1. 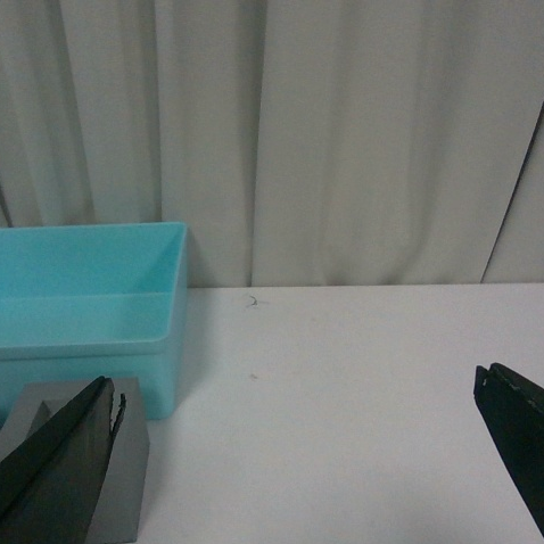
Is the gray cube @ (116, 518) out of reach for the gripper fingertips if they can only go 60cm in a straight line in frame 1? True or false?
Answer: false
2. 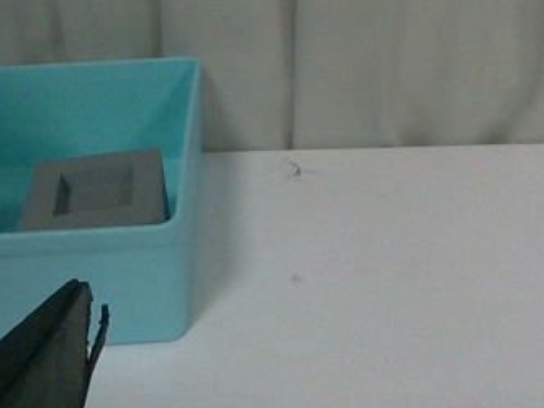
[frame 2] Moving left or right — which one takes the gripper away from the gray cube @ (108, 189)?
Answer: right
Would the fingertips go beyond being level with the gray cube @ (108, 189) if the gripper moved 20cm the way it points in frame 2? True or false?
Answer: false
